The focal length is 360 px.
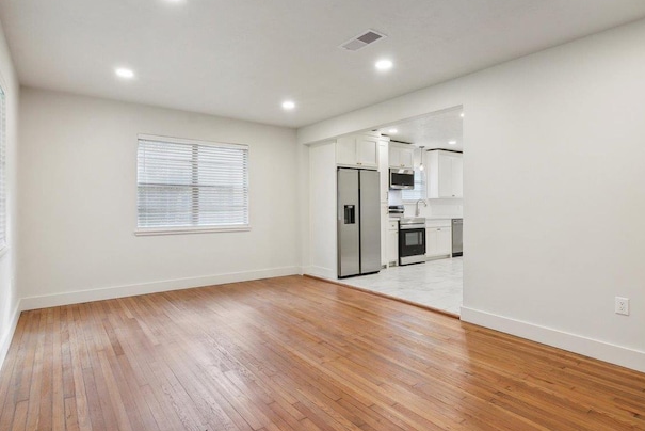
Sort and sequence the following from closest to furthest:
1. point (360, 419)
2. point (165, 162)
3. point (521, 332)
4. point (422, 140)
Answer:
point (360, 419), point (521, 332), point (165, 162), point (422, 140)

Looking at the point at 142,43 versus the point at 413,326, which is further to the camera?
the point at 413,326

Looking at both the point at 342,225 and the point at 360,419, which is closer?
the point at 360,419

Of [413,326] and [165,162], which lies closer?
[413,326]

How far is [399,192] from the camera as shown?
25.6ft

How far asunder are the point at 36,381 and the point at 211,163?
12.0 ft

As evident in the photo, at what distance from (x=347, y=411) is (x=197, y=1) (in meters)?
2.81

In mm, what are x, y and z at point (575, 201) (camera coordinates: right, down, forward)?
(2105, -120, 2952)

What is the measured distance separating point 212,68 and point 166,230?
2.55 meters

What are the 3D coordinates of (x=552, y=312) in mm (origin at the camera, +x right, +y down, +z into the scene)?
(2000, 838, 3090)

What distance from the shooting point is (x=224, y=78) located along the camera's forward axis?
12.7 ft

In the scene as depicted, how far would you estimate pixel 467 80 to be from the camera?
12.1 ft

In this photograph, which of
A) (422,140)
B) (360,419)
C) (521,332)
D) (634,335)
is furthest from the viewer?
(422,140)

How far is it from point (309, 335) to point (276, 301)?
1316 millimetres

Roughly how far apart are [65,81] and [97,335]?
9.23ft

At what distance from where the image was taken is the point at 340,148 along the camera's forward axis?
5893mm

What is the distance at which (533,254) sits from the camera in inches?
127

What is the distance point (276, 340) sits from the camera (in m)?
3.23

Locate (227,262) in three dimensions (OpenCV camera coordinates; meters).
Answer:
(-1.51, 0.76, 5.69)

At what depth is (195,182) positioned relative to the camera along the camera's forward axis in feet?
17.8

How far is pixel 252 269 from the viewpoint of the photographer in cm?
595

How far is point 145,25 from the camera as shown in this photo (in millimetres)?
2733

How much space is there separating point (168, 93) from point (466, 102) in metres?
3.49
